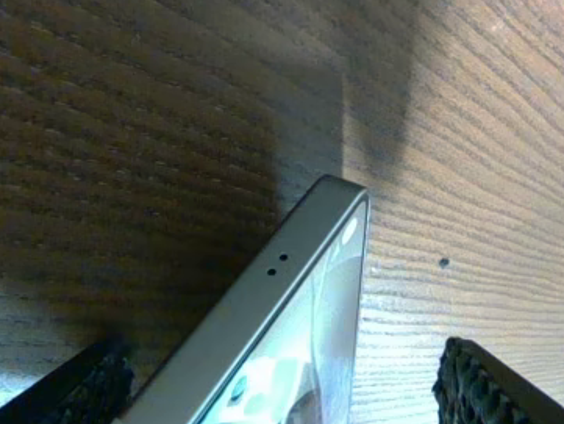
The scene depth at the spot at pixel (514, 108) is 13 centimeters.
The camera sees the spot at pixel (147, 398) at a depth of 7 centimeters.
The spot at pixel (102, 216) sits 8 centimeters from the camera.
Between the spot at pixel (396, 83) and the spot at pixel (24, 263), the more distant from the lens is the spot at pixel (396, 83).
The actual distance between the spot at pixel (514, 108) and the spot at pixel (396, 83) is close to 5 centimeters.
From the look of it, the spot at pixel (450, 402) is 10 centimeters from the camera.
